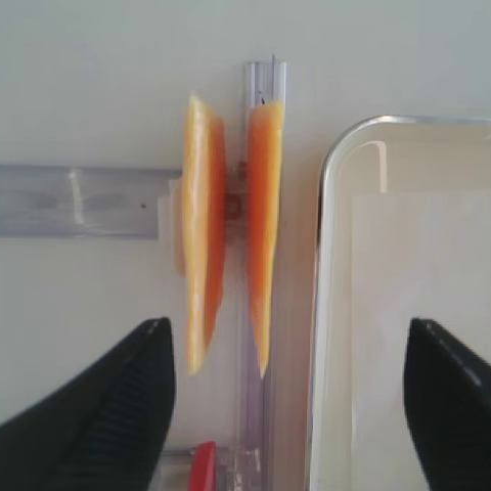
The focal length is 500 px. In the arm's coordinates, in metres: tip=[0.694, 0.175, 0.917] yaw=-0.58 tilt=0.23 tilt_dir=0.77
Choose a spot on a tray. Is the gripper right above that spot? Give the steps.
Tray: pixel (450, 128)
Where the gripper would land: (281, 290)
Gap right in the image ≈ 0.081 m
Gap up in the image ≈ 0.055 m
Image right, in the arm's axes = (cos(yaw), sin(yaw)) = (cos(-0.58), sin(-0.58)) = (0.836, -0.548)
Image up, in the arm's axes = (-sin(yaw), cos(yaw)) = (0.548, 0.836)
Move = gap right × image right + gap up × image up = 0.081 × (0.836, -0.548) + 0.055 × (0.548, 0.836) = (0.098, 0.002) m
New position = tip + move = (0.694, 0.175) + (0.098, 0.002) = (0.792, 0.177) m
Length of the move = √(0.098² + 0.002²) = 0.098 m
Lined up (within 0.02 m)? 0.098 ≥ 0.02, so no
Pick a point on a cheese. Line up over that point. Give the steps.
Cheese: pixel (204, 231)
Where the gripper would land: (281, 290)
Gap right in the image ≈ -0.025 m
Gap up in the image ≈ 0.021 m
Image right, in the arm's axes = (cos(yaw), sin(yaw)) = (cos(-0.58), sin(-0.58)) = (0.836, -0.548)
Image up, in the arm's axes = (-sin(yaw), cos(yaw)) = (0.548, 0.836)
Move = gap right × image right + gap up × image up = -0.025 × (0.836, -0.548) + 0.021 × (0.548, 0.836) = (-0.009, 0.031) m
New position = tip + move = (0.694, 0.175) + (-0.009, 0.031) = (0.685, 0.206) m
Length of the move = √((-0.009)² + 0.031²) = 0.032 m
Lined up before the move (within 0.02 m)? 0.032 ≥ 0.02, so no
